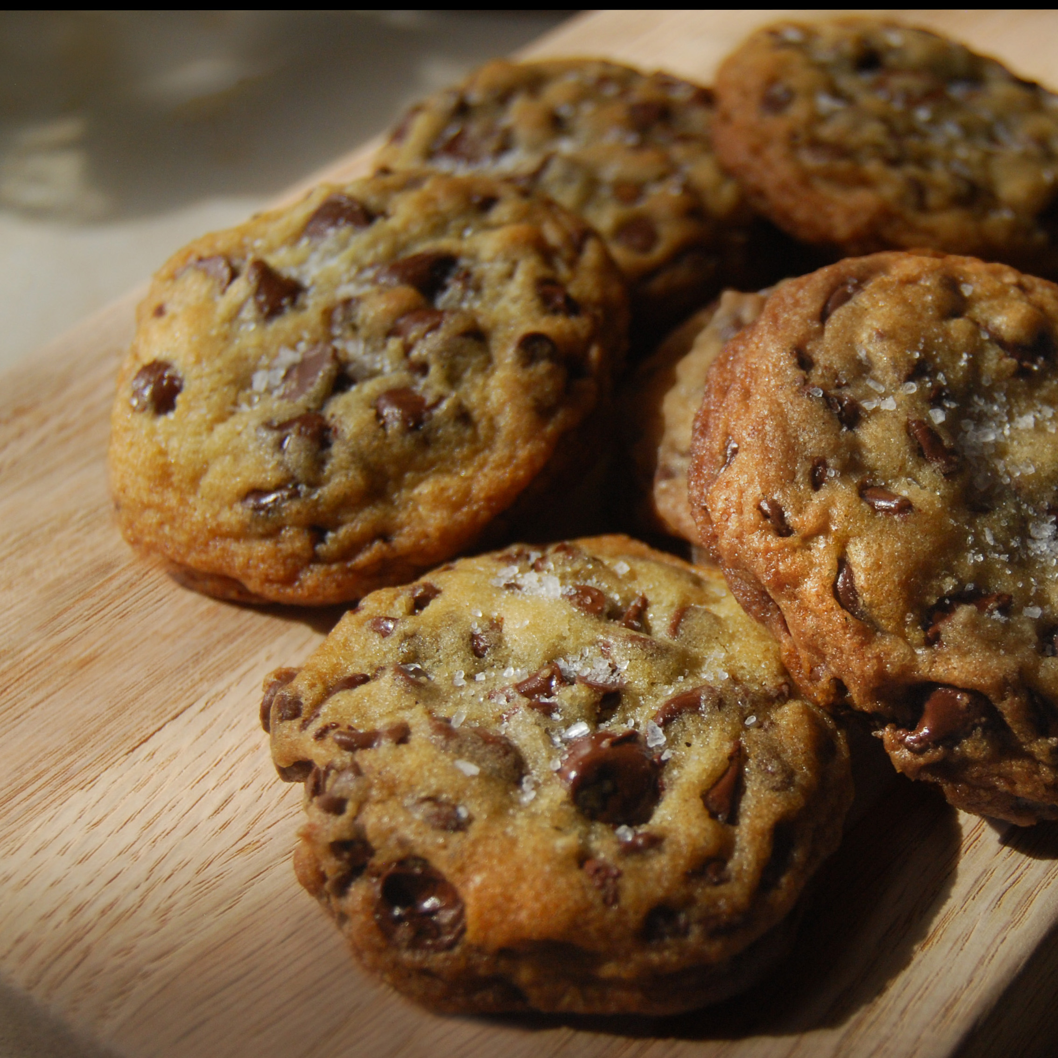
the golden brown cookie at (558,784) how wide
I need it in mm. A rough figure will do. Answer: About 77 millimeters.
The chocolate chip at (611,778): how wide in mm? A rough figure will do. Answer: About 14 millimeters.
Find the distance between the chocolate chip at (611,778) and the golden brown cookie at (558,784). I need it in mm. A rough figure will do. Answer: About 7 millimeters.
